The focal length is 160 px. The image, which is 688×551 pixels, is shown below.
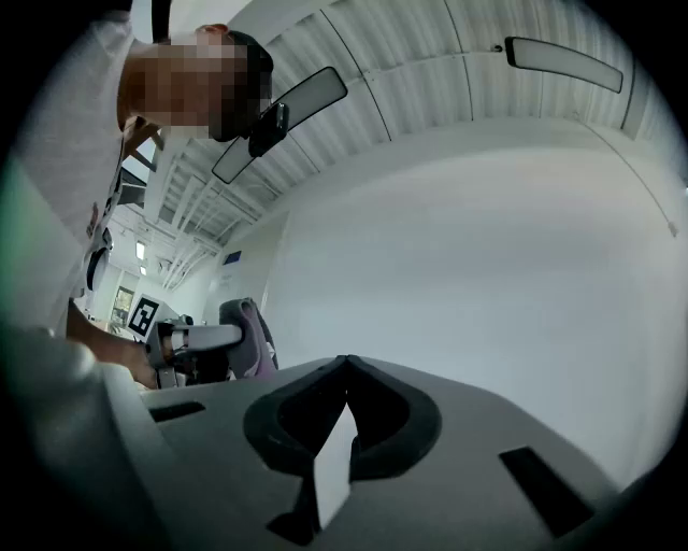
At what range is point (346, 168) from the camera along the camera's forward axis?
3.721ft

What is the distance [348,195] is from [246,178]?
3.791 ft

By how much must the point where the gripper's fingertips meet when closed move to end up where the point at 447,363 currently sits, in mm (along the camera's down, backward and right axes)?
(235, -333, 345)

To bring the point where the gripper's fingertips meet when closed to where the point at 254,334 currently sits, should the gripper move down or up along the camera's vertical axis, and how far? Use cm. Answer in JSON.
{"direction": "down", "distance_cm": 3.6}

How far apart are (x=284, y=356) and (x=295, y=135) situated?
1576 millimetres

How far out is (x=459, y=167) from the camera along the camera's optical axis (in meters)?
0.669

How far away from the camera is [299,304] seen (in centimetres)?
82.9

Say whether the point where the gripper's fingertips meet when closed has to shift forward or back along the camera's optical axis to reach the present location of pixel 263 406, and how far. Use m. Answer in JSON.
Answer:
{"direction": "back", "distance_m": 0.058}

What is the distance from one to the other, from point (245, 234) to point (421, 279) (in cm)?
179.2

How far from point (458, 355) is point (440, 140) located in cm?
126.2

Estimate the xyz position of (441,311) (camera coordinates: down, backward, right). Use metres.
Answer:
(0.126, -0.509, 0.338)

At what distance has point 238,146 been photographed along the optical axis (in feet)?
2.649

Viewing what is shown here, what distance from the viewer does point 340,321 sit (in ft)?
2.240

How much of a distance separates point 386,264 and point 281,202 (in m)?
1.281

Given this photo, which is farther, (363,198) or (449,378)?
(363,198)

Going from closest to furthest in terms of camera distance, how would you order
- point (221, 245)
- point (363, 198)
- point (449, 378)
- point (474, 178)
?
point (449, 378) → point (474, 178) → point (363, 198) → point (221, 245)

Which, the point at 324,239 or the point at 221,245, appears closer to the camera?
the point at 324,239

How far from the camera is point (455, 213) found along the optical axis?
604mm

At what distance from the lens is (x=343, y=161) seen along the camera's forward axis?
1.202 m

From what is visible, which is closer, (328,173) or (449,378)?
(449,378)

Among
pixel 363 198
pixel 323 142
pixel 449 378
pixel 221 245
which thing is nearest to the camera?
pixel 449 378

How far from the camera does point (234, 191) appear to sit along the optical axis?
4.155 feet

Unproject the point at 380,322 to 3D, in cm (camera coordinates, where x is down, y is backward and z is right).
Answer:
(18.0, -60.1, 13.7)

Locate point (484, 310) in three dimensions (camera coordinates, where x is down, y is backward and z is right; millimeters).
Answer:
(118, -437, 469)

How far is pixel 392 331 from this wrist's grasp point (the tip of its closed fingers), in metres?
0.518

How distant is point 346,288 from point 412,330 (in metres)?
0.330

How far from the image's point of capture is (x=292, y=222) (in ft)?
3.837
